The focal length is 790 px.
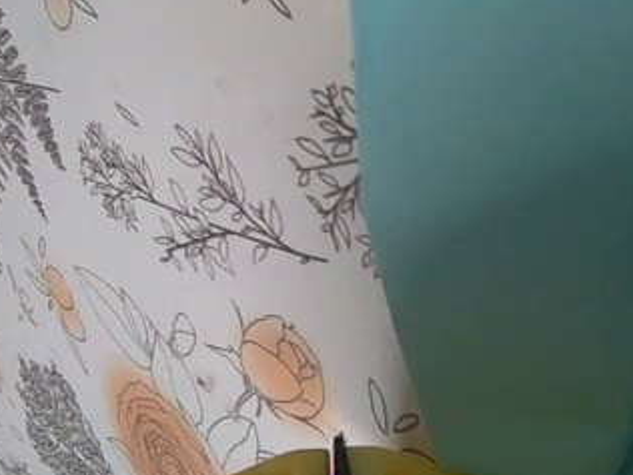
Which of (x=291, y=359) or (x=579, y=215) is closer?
(x=579, y=215)

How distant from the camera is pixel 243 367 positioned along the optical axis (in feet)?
0.40

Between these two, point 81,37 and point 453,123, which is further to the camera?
point 81,37

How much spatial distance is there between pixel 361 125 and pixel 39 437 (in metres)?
0.18

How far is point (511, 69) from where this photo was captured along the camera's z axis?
0.201 feet

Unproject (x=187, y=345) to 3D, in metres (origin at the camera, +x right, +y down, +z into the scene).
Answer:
(-0.021, 0.018, 0.132)

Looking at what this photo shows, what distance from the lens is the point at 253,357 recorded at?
0.386 ft

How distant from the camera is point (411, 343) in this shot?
84 mm

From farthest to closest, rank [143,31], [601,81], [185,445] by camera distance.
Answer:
[185,445] > [143,31] > [601,81]

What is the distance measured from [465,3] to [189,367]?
0.09 meters

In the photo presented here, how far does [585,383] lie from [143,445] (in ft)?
0.39

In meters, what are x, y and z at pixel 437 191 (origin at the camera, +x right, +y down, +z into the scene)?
(0.011, -0.004, 0.073)

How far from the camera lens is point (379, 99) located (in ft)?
0.24

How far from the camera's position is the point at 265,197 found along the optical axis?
3.91 inches

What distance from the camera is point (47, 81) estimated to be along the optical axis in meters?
0.13

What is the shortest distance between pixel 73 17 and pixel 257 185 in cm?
4.4

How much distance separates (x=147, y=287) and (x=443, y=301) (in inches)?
2.78

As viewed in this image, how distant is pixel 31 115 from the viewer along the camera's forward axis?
5.64 inches

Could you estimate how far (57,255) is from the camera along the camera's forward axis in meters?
0.16

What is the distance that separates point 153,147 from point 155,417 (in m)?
0.06

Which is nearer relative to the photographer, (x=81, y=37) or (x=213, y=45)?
(x=213, y=45)

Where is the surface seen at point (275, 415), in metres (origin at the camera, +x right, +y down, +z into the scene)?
(-0.006, 0.027, 0.119)

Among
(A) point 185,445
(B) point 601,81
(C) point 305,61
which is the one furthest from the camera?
(A) point 185,445
